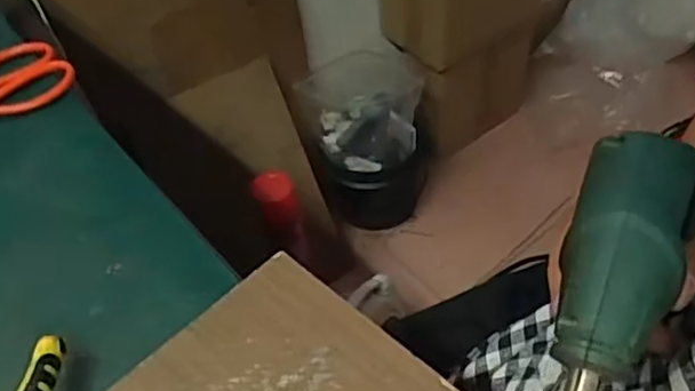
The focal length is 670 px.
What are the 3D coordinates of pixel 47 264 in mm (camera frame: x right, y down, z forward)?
(-169, 39, 388)

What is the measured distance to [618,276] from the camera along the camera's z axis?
0.220 m

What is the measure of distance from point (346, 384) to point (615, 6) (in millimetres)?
1100

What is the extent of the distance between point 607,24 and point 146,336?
112.7cm

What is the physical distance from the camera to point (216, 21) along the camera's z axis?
93.9 centimetres

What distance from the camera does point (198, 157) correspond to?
0.990 metres

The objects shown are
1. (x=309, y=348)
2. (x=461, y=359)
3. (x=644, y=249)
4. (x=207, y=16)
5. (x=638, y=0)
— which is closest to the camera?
(x=644, y=249)

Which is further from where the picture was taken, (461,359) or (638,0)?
(638,0)

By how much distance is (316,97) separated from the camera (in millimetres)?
1067

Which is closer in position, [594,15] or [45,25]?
[45,25]

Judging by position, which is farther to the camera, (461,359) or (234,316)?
(461,359)

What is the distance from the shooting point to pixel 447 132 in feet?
3.981

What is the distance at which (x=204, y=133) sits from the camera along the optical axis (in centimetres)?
99.5

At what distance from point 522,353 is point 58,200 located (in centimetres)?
30.2

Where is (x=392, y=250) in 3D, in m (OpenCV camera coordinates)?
(0.081, 0.098, 1.177)

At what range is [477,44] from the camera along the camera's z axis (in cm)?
108.2

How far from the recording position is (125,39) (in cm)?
93.3

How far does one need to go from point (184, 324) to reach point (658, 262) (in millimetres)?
232

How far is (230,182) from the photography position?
1014mm

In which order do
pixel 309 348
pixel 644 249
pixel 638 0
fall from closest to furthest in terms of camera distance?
1. pixel 644 249
2. pixel 309 348
3. pixel 638 0

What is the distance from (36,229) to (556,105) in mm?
1028

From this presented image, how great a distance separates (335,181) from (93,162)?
0.721 metres

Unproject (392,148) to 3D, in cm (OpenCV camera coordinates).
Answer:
(7.8, -8.0, 114.2)
